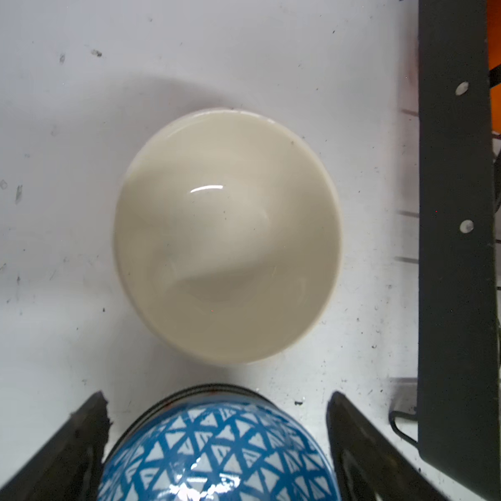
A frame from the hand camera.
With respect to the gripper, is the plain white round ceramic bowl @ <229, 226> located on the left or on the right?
Should be right.

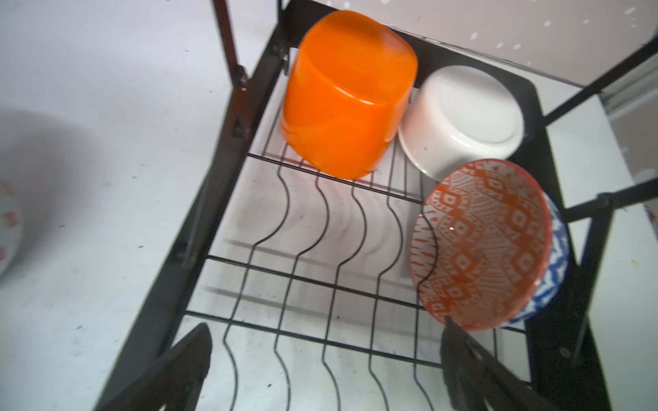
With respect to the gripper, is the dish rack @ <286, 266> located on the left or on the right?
Should be left.

